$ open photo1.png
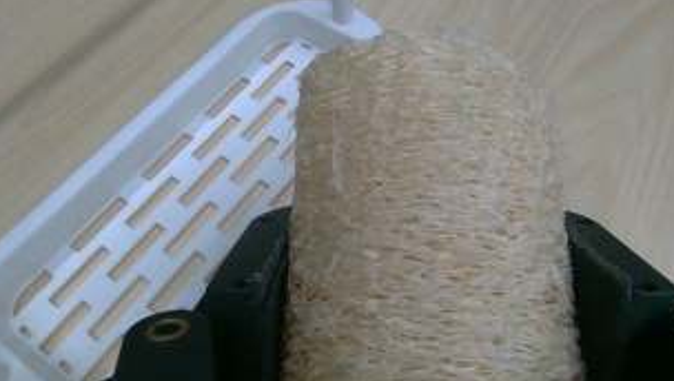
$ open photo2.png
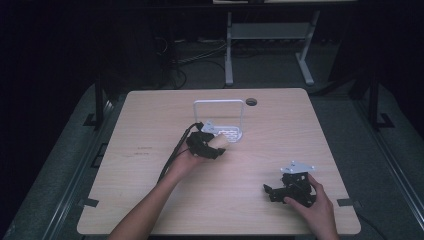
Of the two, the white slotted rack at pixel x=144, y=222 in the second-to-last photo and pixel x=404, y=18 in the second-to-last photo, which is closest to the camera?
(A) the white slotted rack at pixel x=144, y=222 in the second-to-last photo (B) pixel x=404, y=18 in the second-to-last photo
(A)
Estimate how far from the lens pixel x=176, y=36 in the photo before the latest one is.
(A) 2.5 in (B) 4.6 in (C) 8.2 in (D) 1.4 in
(C)
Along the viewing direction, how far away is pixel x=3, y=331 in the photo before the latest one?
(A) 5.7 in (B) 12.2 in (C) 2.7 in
(A)
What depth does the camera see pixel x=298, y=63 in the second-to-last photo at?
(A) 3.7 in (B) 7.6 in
(B)
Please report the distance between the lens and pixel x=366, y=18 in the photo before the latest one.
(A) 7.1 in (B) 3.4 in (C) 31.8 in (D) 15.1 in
(A)
